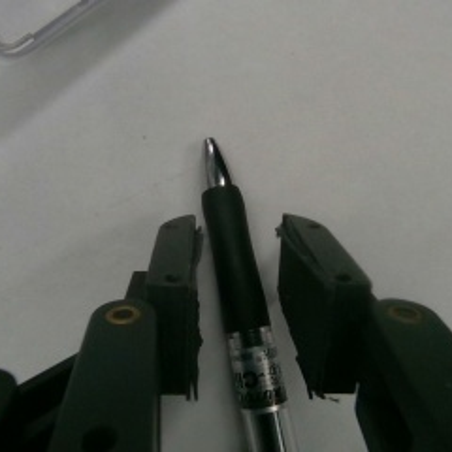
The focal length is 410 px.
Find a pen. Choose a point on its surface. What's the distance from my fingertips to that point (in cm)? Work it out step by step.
Where the fingertips would meet: pixel (233, 249), depth ~ 11.2 cm
Pen: pixel (260, 392), depth ~ 9.7 cm
Ahead = object depth - fingertip depth = 9.7 - 11.2 = -1.5 cm
Right of the fingertips ~ 0.5 cm
Down from the fingertips ~ 3.3 cm
Total distance = sqrt(ahead**2 + right**2 + down**2) = sqrt((-1.5)**2 + 0.5**2 + 3.3**2) = 3.7 cm
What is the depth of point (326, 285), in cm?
7.1
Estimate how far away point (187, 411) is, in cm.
10.4
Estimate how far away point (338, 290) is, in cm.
6.9
